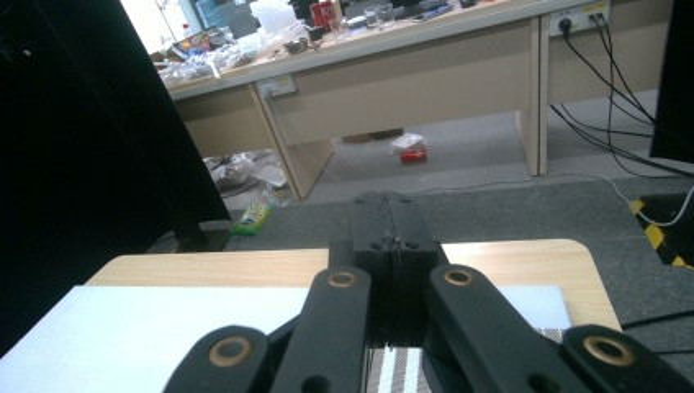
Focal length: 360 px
Query: Distance of point (63, 210) from camera < 2 meters?
A) Yes
B) No
Result: A
Query: Give me the direct distance from point (333, 282) to point (131, 220).
A) 1.25 meters
B) 1.82 meters
Result: B
Query: In this image, which is closer: point (333, 282) or point (66, 133)?
A) point (333, 282)
B) point (66, 133)
Result: A
Query: I'm wondering how far point (66, 133) is from point (63, 210).
A) 0.29 meters
B) 0.14 meters
C) 0.61 meters
D) 1.25 meters
Result: A
Query: At what distance from the camera does point (405, 63) appear?
A) 0.97 meters
B) 0.65 meters
C) 2.14 meters
D) 1.44 meters
Result: D
Query: Depth of point (105, 141) from the viewer?
A) 1.49 meters
B) 1.06 meters
Result: A
Query: Looking at this photo, what's the depth of point (25, 203)?
A) 2.42 meters
B) 1.21 meters
C) 1.71 meters
Result: B
